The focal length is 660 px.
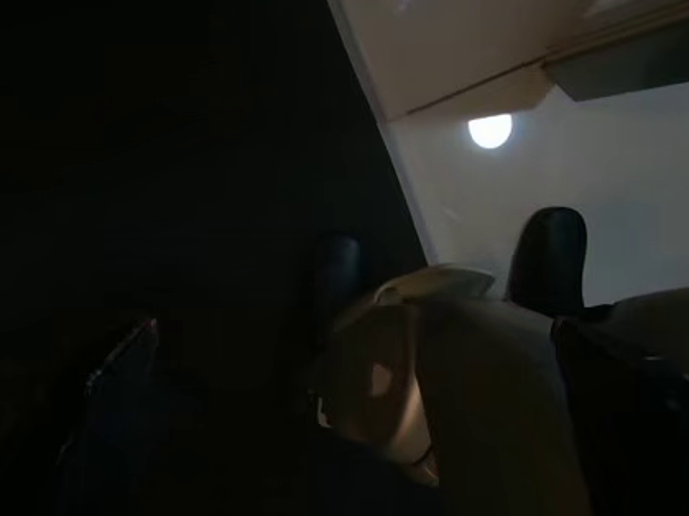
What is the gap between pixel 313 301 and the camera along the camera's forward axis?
1.985 ft

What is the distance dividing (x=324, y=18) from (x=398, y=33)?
2.78 inches

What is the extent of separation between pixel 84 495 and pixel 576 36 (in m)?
0.641

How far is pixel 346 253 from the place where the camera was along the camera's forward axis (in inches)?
24.09

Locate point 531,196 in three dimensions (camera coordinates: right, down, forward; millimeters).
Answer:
(183, -60, 655)

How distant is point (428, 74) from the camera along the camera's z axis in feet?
2.041

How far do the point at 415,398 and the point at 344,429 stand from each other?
0.073m

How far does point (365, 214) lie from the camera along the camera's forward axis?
0.617 metres

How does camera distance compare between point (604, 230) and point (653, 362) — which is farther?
point (604, 230)

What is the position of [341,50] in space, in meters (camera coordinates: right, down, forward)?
(-0.003, -0.187, 0.600)

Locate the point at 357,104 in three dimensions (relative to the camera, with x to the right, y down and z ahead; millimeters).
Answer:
(12, -140, 607)

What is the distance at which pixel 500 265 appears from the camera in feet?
2.156

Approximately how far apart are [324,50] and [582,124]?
26.5 cm

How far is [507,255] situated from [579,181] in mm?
103

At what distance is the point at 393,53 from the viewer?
2.013 feet

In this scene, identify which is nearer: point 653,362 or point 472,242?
point 653,362

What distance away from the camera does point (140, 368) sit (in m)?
0.099

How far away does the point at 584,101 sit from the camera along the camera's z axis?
2.137ft

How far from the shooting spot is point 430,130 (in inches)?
24.71

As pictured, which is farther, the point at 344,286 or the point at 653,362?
the point at 344,286

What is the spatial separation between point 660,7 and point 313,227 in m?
0.324
